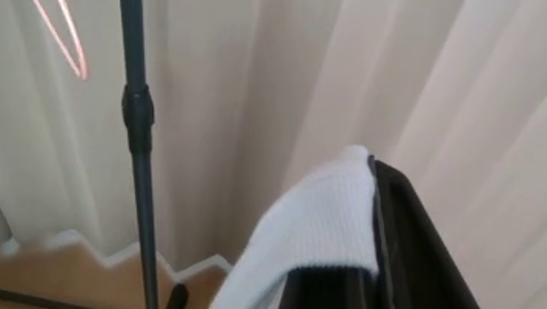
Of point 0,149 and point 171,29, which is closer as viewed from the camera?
point 171,29

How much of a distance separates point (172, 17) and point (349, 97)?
12.23 inches

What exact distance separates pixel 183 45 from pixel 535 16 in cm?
52.2

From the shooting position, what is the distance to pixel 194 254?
1.33 metres

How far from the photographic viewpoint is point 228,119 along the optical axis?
98.5 cm

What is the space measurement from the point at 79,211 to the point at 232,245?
389 mm

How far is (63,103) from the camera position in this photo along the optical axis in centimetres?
96.5

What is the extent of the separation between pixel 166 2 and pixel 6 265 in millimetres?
900

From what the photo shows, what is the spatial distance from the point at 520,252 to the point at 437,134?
1.438 ft

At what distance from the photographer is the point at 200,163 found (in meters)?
1.05

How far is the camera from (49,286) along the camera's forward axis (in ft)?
4.25

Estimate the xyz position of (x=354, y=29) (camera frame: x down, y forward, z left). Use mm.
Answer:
(-184, 755, -122)

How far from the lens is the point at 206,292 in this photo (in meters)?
1.33

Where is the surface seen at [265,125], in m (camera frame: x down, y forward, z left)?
(-0.054, 0.963, 0.013)

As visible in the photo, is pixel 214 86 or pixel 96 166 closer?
pixel 214 86

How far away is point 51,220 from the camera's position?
1.32 metres

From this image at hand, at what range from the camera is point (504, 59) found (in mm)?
741

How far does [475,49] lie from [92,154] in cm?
76.6

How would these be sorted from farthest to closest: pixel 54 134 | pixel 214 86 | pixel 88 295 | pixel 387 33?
pixel 88 295
pixel 54 134
pixel 214 86
pixel 387 33

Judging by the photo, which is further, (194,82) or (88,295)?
(88,295)

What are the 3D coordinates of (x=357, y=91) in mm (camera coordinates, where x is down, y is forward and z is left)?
(-107, 861, -145)

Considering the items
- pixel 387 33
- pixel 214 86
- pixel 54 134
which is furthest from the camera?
pixel 54 134

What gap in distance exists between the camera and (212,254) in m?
1.38
